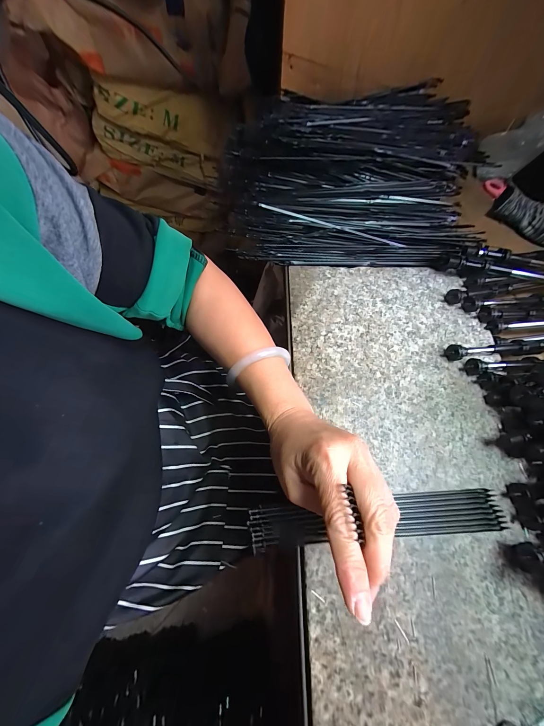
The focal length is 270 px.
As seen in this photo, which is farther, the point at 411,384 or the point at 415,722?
the point at 411,384

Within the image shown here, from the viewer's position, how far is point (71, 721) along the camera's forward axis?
0.62 meters

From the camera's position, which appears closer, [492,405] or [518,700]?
[518,700]

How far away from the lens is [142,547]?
279 millimetres

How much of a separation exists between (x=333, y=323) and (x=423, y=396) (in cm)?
13.4

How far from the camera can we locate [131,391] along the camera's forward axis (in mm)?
272

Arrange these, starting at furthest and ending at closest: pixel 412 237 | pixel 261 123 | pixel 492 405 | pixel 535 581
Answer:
pixel 261 123 > pixel 412 237 > pixel 492 405 > pixel 535 581

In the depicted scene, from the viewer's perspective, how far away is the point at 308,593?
22.7 cm

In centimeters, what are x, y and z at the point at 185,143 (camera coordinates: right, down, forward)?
(-30.4, -77.2, 93.8)

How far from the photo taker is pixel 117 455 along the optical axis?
9.03 inches

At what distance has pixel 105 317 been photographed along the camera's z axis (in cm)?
22.6

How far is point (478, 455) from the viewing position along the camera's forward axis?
27.9cm

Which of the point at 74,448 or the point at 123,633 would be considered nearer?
the point at 74,448

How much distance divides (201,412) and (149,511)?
0.15 meters

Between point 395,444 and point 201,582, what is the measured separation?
31.5cm

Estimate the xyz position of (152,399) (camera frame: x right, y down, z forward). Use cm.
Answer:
(-14.4, 4.4, 32.2)

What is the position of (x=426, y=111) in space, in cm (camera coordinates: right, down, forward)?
(24.1, -39.1, 41.5)

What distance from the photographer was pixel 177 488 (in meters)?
0.33

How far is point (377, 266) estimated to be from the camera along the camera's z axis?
38.2 cm

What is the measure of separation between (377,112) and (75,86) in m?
1.20

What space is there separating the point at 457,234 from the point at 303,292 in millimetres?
246

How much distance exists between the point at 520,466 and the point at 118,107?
1370 millimetres

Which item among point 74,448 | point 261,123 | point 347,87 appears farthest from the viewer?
point 347,87
